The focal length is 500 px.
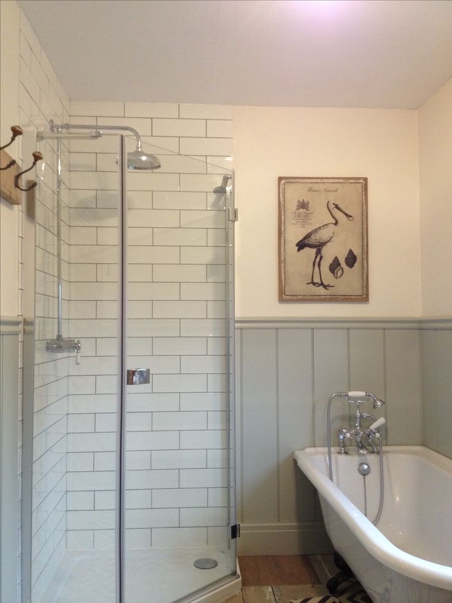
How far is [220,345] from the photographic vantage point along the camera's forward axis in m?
2.39

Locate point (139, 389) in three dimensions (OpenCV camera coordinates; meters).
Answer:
(-0.35, 0.35, 2.00)

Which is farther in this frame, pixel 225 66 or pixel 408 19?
pixel 225 66

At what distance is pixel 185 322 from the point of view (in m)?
2.23

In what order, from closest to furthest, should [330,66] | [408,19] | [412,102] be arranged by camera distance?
1. [408,19]
2. [330,66]
3. [412,102]

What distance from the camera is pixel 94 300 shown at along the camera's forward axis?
6.51 feet

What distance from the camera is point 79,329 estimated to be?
6.57 ft

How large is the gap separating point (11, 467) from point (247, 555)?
4.79ft

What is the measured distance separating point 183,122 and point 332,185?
91cm

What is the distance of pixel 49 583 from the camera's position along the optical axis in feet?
6.45

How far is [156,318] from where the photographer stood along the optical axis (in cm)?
209

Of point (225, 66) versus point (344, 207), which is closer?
point (225, 66)

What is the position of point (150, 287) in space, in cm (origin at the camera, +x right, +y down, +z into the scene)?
(-31, -6, 206)

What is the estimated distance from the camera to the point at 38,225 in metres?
2.02

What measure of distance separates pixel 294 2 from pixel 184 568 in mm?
2330

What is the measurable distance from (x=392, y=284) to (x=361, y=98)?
104 centimetres

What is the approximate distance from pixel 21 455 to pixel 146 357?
61cm

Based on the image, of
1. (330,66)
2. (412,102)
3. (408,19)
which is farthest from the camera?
(412,102)

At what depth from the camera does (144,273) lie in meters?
2.03

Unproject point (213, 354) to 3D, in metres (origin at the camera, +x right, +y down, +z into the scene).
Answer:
(-0.06, 0.25, 2.36)

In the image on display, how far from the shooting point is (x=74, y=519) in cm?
203

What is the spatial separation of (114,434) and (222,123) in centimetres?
179

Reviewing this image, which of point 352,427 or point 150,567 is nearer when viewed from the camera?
point 150,567
